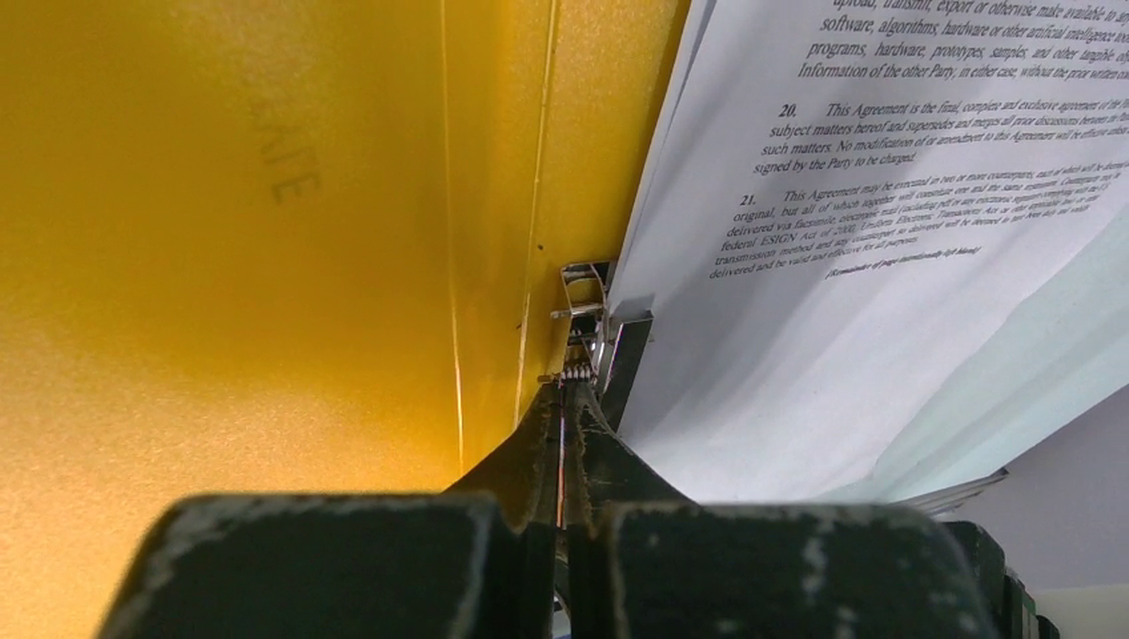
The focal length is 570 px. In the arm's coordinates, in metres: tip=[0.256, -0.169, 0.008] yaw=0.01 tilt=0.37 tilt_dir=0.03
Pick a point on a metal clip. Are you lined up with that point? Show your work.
Metal clip: at (587, 313)
Going straight down, the gripper lands at: (556, 381)
Offset right in the picture ≈ 0.009 m
Offset up in the picture ≈ 0.022 m
Picture right, in the arm's axes = (cos(yaw), sin(yaw)) = (cos(0.01), sin(0.01)) = (1.000, 0.010)
Picture up, in the arm's axes = (-sin(yaw), cos(yaw)) = (-0.010, 1.000)
Move = offset right * picture right + offset up * picture up = 0.009 * (1.000, 0.010) + 0.022 * (-0.010, 1.000) = (0.009, 0.022) m
Target = tip + move = (0.256, -0.169) + (0.009, 0.022) = (0.265, -0.147) m
Distance to move = sqrt(0.009^2 + 0.022^2) = 0.024 m
Lined up (within 0.02 m)? 0.024 >= 0.02, so no
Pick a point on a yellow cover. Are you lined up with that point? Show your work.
Yellow cover: at (266, 266)
Going straight down, the gripper lands at: (556, 381)
Offset right in the picture ≈ -0.049 m
Offset up in the picture ≈ 0.060 m
Picture right, in the arm's axes = (cos(yaw), sin(yaw)) = (cos(0.01), sin(0.01)) = (1.000, 0.010)
Picture up, in the arm's axes = (-sin(yaw), cos(yaw)) = (-0.010, 1.000)
Move = offset right * picture right + offset up * picture up = -0.049 * (1.000, 0.010) + 0.060 * (-0.010, 1.000) = (-0.050, 0.060) m
Target = tip + move = (0.256, -0.169) + (-0.050, 0.060) = (0.206, -0.109) m
Distance to move = sqrt((-0.050)^2 + 0.060^2) = 0.078 m
Lined up (within 0.02 m)? 0.078 >= 0.02, so no
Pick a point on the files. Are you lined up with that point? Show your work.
Files: at (867, 200)
Going straight down, the gripper lands at: (556, 381)
Offset right in the picture ≈ 0.092 m
Offset up in the picture ≈ 0.029 m
Picture right, in the arm's axes = (cos(yaw), sin(yaw)) = (cos(0.01), sin(0.01)) = (1.000, 0.010)
Picture up, in the arm's axes = (-sin(yaw), cos(yaw)) = (-0.010, 1.000)
Move = offset right * picture right + offset up * picture up = 0.092 * (1.000, 0.010) + 0.029 * (-0.010, 1.000) = (0.092, 0.030) m
Target = tip + move = (0.256, -0.169) + (0.092, 0.030) = (0.348, -0.139) m
Distance to move = sqrt(0.092^2 + 0.030^2) = 0.097 m
Lined up (within 0.02 m)? 0.097 >= 0.02, so no
